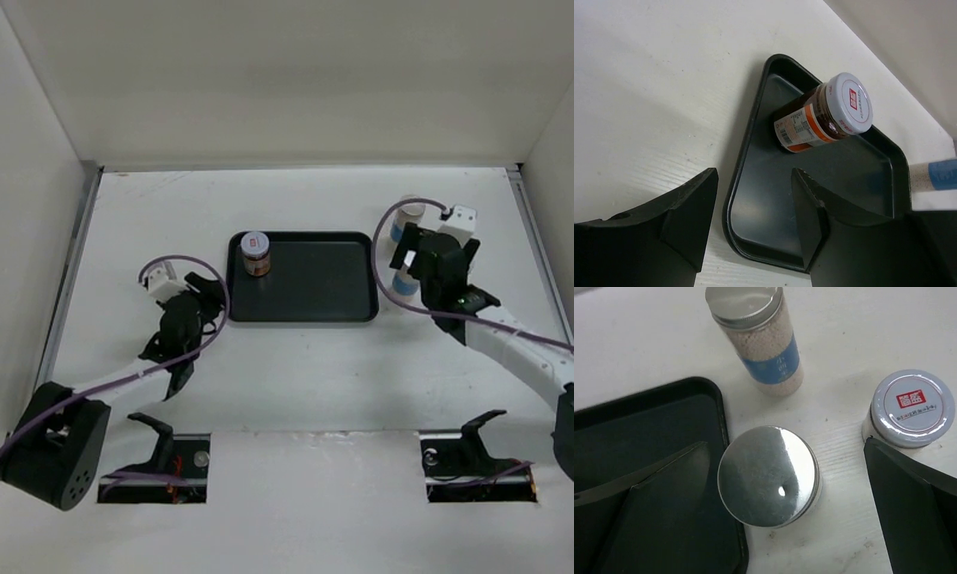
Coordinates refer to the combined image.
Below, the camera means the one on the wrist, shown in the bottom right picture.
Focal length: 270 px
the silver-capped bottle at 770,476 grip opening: 5.9 cm
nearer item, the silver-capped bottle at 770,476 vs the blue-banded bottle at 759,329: the silver-capped bottle
